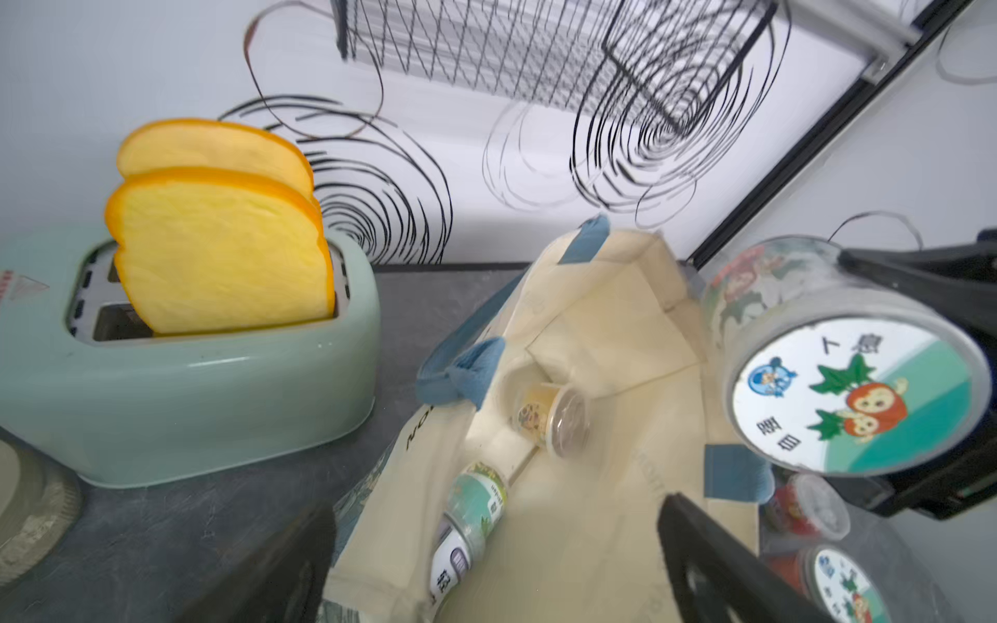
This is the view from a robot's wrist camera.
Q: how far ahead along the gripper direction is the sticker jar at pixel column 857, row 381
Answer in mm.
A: 51
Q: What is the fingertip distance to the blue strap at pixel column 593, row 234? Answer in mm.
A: 173
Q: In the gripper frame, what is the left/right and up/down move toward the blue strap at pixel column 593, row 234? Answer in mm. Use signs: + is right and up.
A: (63, 30)
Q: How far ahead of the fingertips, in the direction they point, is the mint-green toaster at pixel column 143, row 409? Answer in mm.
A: 103
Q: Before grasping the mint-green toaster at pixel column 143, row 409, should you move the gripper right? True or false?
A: false
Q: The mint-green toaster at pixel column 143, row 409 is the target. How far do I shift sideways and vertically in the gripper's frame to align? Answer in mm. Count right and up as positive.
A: (-214, -56)
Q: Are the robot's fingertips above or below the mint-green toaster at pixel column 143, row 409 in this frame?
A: below
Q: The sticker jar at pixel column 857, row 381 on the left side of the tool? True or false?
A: false
